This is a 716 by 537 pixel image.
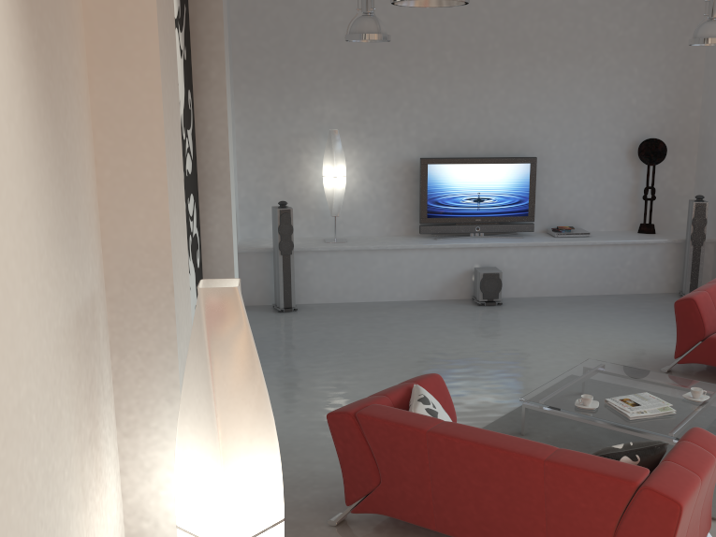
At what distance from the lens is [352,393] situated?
21.3 ft

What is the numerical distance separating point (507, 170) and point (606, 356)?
117 inches

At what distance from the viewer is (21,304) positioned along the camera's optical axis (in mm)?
1737

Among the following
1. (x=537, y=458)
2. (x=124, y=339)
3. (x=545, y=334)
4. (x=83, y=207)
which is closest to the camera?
(x=83, y=207)

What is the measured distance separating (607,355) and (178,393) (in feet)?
18.1

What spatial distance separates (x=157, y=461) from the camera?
104 inches

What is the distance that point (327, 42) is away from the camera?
30.5ft

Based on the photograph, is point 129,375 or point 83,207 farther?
point 129,375

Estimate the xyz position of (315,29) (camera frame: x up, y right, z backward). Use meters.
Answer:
(2.64, -0.46, -9.25)

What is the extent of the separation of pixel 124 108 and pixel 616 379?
4.44 metres

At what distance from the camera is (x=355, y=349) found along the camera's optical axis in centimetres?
760

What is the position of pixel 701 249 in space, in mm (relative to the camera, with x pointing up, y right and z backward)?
(217, 3866, -9177)

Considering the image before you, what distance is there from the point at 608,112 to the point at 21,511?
9126mm

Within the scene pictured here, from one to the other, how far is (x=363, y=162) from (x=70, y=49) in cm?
747

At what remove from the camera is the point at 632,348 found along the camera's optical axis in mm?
7526

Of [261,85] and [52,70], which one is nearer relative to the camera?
[52,70]

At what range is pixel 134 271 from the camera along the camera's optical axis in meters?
2.51

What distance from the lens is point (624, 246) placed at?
9.45 metres

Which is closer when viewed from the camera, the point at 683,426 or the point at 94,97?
the point at 94,97

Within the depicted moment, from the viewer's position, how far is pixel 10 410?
1646mm

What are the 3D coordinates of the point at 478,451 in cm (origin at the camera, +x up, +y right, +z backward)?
(-83, 55, -374)

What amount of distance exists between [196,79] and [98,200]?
9.27 feet

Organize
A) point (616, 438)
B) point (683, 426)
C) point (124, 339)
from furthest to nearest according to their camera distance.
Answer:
1. point (616, 438)
2. point (683, 426)
3. point (124, 339)
